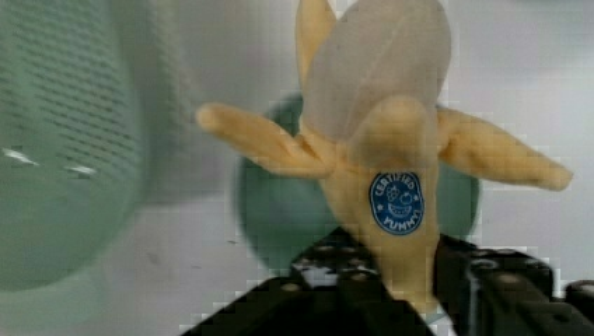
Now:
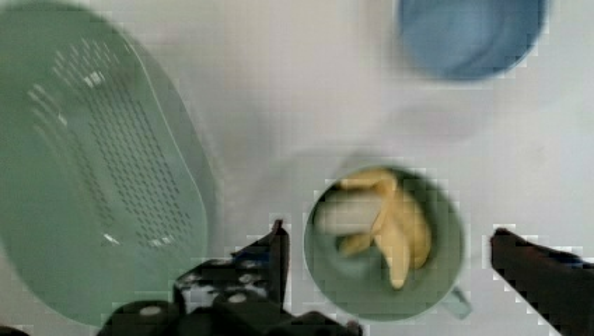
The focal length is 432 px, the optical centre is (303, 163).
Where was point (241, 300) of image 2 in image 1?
on the gripper
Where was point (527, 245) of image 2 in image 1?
on the gripper
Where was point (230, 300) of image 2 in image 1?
on the gripper
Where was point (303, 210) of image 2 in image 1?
hidden
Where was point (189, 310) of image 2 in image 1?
on the gripper
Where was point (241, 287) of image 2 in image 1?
on the gripper
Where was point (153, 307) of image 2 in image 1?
on the gripper
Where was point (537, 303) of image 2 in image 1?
on the gripper
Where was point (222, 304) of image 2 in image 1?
on the gripper
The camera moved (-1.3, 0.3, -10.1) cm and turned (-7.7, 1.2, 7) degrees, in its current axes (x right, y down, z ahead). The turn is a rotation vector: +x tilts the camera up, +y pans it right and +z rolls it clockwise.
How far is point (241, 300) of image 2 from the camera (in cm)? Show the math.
Same point in image 1: it moves with the camera, so can't triangulate
Depth by eye ~ 10.0 cm
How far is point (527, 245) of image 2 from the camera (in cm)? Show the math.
Same point in image 1: it moves with the camera, so can't triangulate
Depth by eye ~ 14.7 cm
